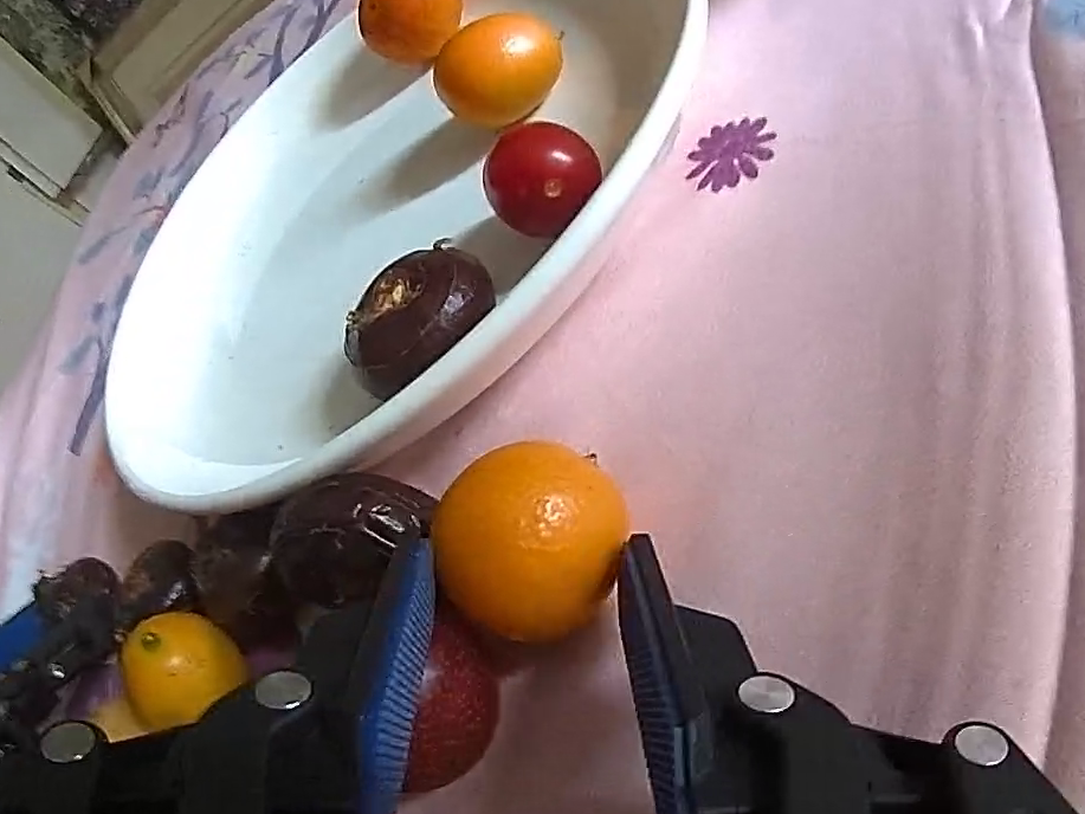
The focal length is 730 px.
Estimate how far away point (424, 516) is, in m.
0.14
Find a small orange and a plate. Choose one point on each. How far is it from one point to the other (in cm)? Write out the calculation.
Small orange: at (533, 524), depth ≈ 11.7 cm
Plate: at (237, 401), depth ≈ 23.6 cm
Gap across the image ≈ 10.1 cm
Depth gap = 23.6 − 11.7 = 11.9 cm
Straight-line distance = √(gap across the image² + depth gap²) = √(10.1² + 11.9²) = 15.6 cm
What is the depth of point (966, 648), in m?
0.09
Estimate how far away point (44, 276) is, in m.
1.24
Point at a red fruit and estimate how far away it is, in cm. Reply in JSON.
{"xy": [460, 695], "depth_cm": 11.8}
